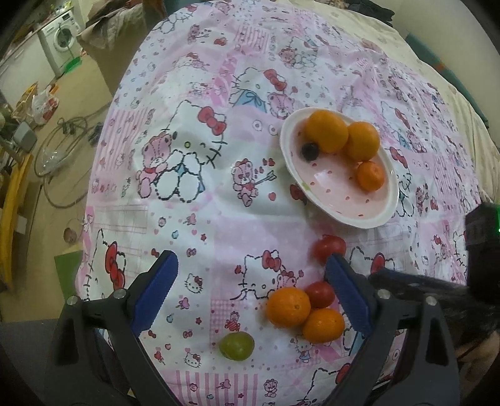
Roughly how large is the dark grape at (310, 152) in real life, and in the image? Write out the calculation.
Real size ≈ 2.5 cm
Opposite edges: (307, 142), (313, 160)
Apparent size = √((313 - 307)² + (160 - 142)²) = 19 px
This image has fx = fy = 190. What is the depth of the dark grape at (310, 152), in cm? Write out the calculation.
Distance = focal length × real size / apparent size = 190 × 2.5 / 19 = 25.0 cm
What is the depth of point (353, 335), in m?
0.159
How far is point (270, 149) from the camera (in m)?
0.230
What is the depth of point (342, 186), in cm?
24.3
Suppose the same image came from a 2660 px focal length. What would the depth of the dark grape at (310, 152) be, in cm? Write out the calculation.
Distance = focal length × real size / apparent size = 2660 × 2.5 / 19 = 350.0 cm
